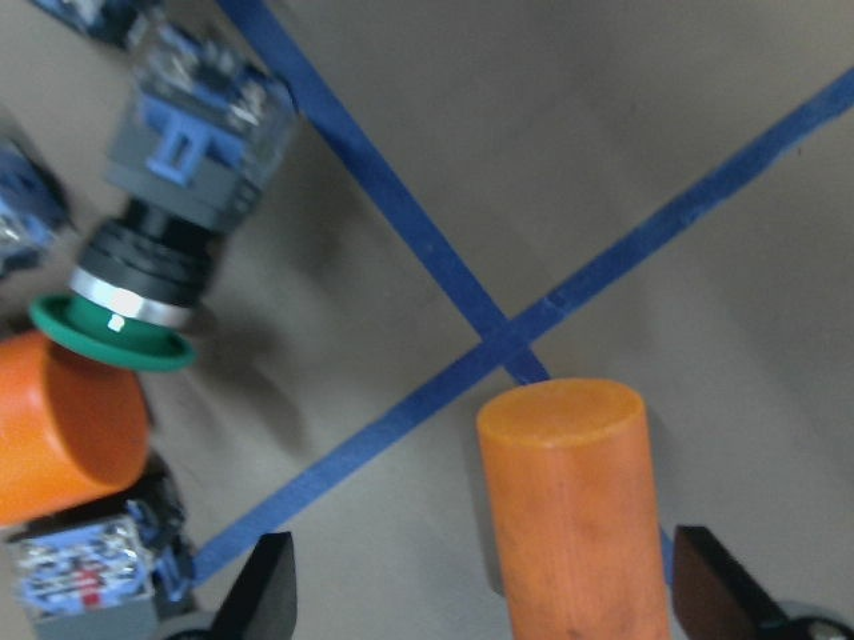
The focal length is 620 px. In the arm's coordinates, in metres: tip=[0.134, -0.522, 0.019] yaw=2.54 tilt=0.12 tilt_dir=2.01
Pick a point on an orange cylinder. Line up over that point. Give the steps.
Orange cylinder: at (565, 443)
Spot straight below the gripper: (458, 482)
Offset right in the picture ~ 0.022 m
Offset up in the picture ~ 0.028 m
Picture right, in the arm's axes = (cos(yaw), sin(yaw)) = (cos(2.54), sin(2.54)) = (-0.824, 0.566)
Picture up, in the arm's axes = (-sin(yaw), cos(yaw)) = (-0.566, -0.824)
Move = offset right * picture right + offset up * picture up = 0.022 * (-0.824, 0.566) + 0.028 * (-0.566, -0.824) = (-0.034, -0.011) m
Target = tip + move = (0.134, -0.522) + (-0.034, -0.011) = (0.100, -0.533) m
Length of the move = sqrt((-0.034)**2 + (-0.011)**2) = 0.036 m
Already lined up (within 0.02 m)? 0.036 >= 0.02, so no
